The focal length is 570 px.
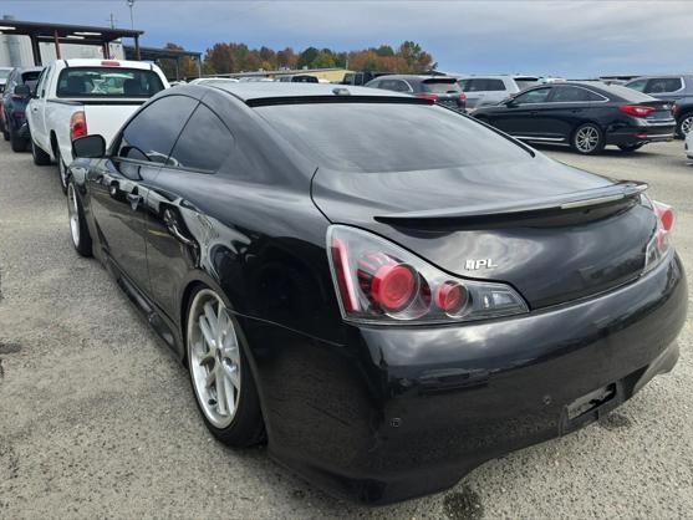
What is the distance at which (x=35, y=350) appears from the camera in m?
3.36

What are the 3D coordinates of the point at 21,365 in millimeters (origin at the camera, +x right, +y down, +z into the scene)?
(-1828, 592, 3192)

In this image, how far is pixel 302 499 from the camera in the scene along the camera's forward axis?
2.14m

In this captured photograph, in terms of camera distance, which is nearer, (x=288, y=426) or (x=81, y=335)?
(x=288, y=426)

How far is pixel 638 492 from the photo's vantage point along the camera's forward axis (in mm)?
2176

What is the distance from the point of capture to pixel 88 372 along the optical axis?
311cm

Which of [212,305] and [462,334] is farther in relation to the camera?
[212,305]

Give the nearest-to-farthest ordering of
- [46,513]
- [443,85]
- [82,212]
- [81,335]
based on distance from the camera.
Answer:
[46,513] < [81,335] < [82,212] < [443,85]

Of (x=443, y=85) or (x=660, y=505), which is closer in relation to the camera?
(x=660, y=505)

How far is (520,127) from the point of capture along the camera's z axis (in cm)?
1386

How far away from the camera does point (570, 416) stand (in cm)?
191

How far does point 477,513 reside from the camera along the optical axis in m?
2.07

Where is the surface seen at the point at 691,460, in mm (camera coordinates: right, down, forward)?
(1438, 839, 2356)

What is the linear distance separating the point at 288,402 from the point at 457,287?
69 cm

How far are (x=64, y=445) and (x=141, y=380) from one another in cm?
60

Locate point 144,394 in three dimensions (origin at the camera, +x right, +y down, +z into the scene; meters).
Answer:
(-1.02, 0.69, 2.88)

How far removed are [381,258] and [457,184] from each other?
593 millimetres

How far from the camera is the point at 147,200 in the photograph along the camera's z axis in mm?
2947

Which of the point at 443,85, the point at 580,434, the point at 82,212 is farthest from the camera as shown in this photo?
the point at 443,85

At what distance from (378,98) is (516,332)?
1.83m

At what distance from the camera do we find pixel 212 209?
2307 millimetres

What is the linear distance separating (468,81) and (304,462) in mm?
20112

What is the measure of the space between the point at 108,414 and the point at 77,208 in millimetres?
2671
